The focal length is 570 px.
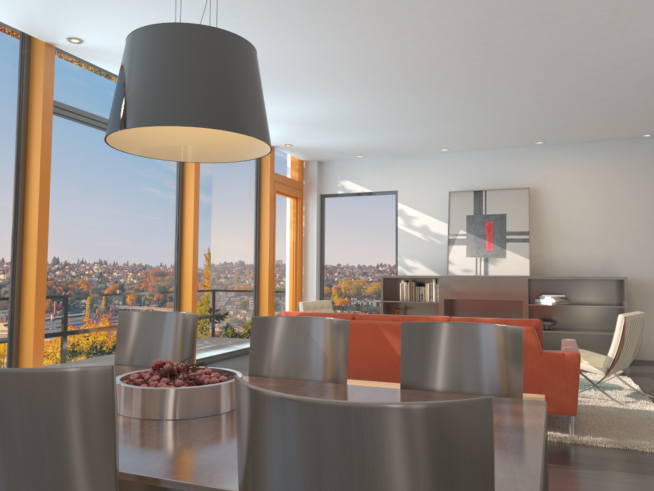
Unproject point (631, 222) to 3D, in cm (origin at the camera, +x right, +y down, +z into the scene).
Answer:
(436, -26, 811)

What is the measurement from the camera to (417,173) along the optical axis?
9.33m

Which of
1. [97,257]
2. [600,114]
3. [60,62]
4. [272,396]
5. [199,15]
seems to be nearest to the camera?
[272,396]

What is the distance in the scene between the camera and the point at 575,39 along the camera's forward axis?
187 inches

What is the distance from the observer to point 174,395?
1.74 m

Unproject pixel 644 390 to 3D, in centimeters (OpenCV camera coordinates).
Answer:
(324, 154, 579)

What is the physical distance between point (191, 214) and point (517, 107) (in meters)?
4.09

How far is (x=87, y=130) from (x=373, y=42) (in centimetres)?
291

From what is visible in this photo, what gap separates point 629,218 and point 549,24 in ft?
15.4

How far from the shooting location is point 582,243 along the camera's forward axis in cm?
834

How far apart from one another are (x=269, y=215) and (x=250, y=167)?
79 centimetres

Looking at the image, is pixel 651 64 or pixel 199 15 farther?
pixel 651 64

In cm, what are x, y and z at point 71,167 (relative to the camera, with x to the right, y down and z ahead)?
(-242, -69, 538)

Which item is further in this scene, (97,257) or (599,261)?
(599,261)

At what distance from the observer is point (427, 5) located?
13.7 feet

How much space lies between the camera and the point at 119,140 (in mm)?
2034

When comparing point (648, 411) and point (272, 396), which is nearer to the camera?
point (272, 396)

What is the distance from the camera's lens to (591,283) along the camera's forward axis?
26.7ft

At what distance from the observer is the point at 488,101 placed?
254 inches

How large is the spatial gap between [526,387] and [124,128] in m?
3.39

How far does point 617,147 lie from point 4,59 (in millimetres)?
7767

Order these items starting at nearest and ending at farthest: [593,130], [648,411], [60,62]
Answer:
[648,411]
[60,62]
[593,130]

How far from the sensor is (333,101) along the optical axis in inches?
256
